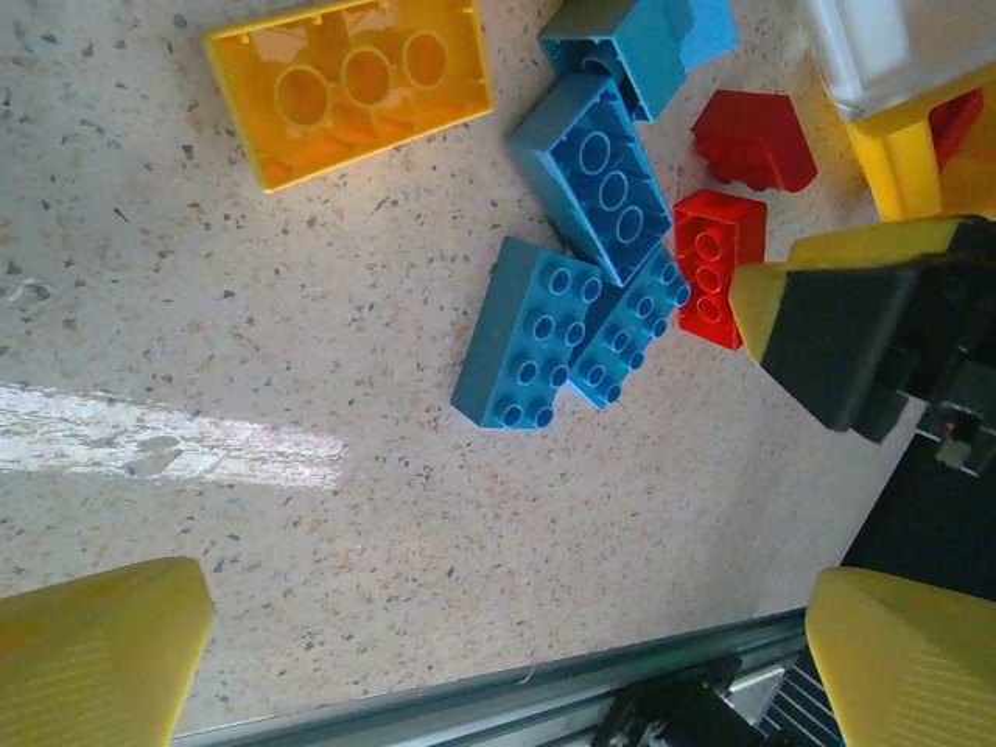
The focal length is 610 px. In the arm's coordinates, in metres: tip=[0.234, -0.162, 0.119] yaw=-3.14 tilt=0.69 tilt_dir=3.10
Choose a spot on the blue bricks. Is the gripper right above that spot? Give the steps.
Blue bricks: pixel (529, 335)
Spot straight below the gripper: (259, 350)
Offset right in the image ≈ 0.079 m
Offset up in the image ≈ -0.010 m (measured parallel to the ground, though from here the point appears above the landing spot)
Image right, in the arm's axes = (cos(yaw), sin(yaw)) = (cos(-3.14), sin(-3.14)) = (-1.000, -0.002)
Image up, in the arm's axes = (-sin(yaw), cos(yaw)) = (0.002, -1.000)
Move = offset right × image right + offset up × image up = 0.079 × (-1.000, -0.002) + (-0.010) × (0.002, -1.000) = (-0.079, 0.010) m
Goal = tip + move = (0.234, -0.162) + (-0.079, 0.010) = (0.155, -0.152) m
Distance to move = √((-0.079)² + 0.010²) = 0.080 m
Lined up (within 0.02 m)? 0.080 ≥ 0.02, so no
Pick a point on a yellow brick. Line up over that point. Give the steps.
Yellow brick: pixel (350, 86)
Spot straight below the gripper: (259, 350)
Offset right in the image ≈ 0.027 m
Offset up in the image ≈ 0.066 m
Image right, in the arm's axes = (cos(yaw), sin(yaw)) = (cos(-3.14), sin(-3.14)) = (-1.000, -0.002)
Image up, in the arm's axes = (-sin(yaw), cos(yaw)) = (0.002, -1.000)
Move = offset right × image right + offset up × image up = 0.027 × (-1.000, -0.002) + 0.066 × (0.002, -1.000) = (-0.027, -0.066) m
Goal = tip + move = (0.234, -0.162) + (-0.027, -0.066) = (0.207, -0.228) m
Distance to move = √((-0.027)² + (-0.066)²) = 0.071 m
Already lined up (within 0.02 m)? 0.071 ≥ 0.02, so no
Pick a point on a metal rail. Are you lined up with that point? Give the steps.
Metal rail: pixel (514, 693)
Spot straight below the gripper: (259, 350)
Offset right in the image ≈ 0.094 m
Offset up in the image ≈ -0.243 m
Image right, in the arm's axes = (cos(yaw), sin(yaw)) = (cos(-3.14), sin(-3.14)) = (-1.000, -0.002)
Image up, in the arm's axes = (-sin(yaw), cos(yaw)) = (0.002, -1.000)
Move = offset right × image right + offset up × image up = 0.094 × (-1.000, -0.002) + (-0.243) × (0.002, -1.000) = (-0.094, 0.243) m
Goal = tip + move = (0.234, -0.162) + (-0.094, 0.243) = (0.140, 0.081) m
Distance to move = √((-0.094)² + 0.243²) = 0.261 m
Lined up (within 0.02 m)? 0.261 ≥ 0.02, so no
